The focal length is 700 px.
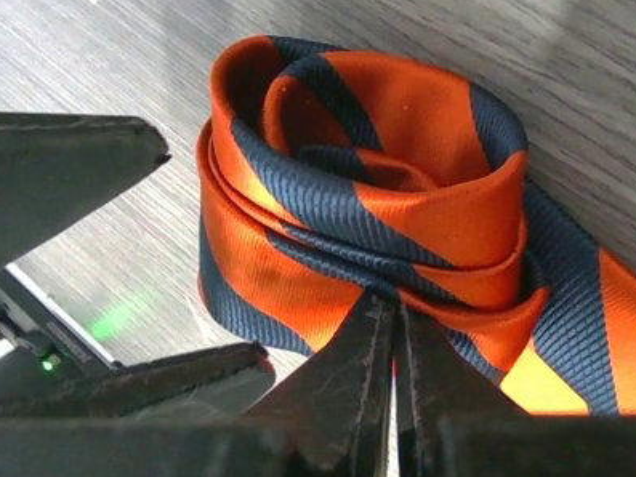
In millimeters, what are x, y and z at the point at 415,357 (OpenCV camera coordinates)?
(15, 17, 101)

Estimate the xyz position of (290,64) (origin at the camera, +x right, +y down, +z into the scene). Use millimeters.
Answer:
(-5, -33, 133)

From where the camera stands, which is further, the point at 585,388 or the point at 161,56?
the point at 161,56

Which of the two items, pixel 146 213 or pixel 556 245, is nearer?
pixel 556 245

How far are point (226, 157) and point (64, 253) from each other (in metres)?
0.235

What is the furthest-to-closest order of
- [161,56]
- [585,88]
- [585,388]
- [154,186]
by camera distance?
[154,186] > [161,56] > [585,388] > [585,88]

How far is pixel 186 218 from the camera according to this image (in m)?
0.238

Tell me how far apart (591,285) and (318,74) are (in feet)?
0.215

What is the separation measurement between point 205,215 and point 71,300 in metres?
0.253

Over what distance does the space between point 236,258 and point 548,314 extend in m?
0.062

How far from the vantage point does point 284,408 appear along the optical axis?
84mm

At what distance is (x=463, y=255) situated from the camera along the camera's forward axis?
116 mm

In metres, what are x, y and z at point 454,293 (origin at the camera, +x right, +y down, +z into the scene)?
(0.024, 0.010, 0.121)

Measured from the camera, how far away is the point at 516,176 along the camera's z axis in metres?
0.111

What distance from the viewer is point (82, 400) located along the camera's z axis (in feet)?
0.393

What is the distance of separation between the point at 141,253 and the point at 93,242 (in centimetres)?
3.8

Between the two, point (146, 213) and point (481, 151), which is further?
point (146, 213)

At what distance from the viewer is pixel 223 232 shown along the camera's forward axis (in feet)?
0.447

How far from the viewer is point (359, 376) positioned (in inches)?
3.72

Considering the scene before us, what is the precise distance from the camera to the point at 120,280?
12.17 inches

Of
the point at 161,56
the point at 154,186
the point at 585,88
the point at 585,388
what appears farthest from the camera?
the point at 154,186

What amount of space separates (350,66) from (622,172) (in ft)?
0.176

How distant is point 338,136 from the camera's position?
13.9 cm
